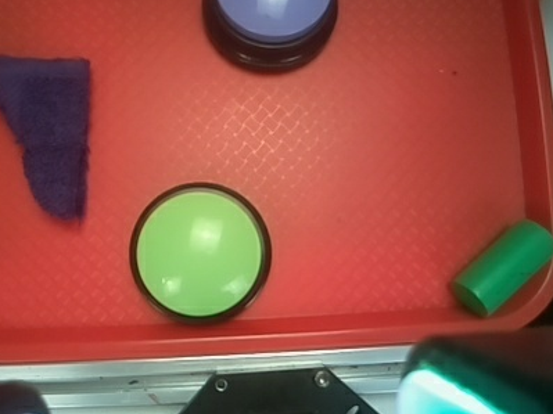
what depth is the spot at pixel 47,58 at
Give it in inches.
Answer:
Depth: 11.3 inches.
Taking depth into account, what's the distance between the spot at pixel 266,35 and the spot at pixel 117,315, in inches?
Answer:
That's roughly 7.6 inches.
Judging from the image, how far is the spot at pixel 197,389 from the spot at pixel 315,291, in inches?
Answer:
About 3.7 inches apart.
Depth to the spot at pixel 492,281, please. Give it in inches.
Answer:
Roughly 11.0 inches from the viewpoint.
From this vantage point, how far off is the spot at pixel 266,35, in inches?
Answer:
The camera is 11.0 inches from the spot at pixel 266,35.
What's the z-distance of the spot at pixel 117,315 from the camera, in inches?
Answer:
The depth is 10.8 inches.
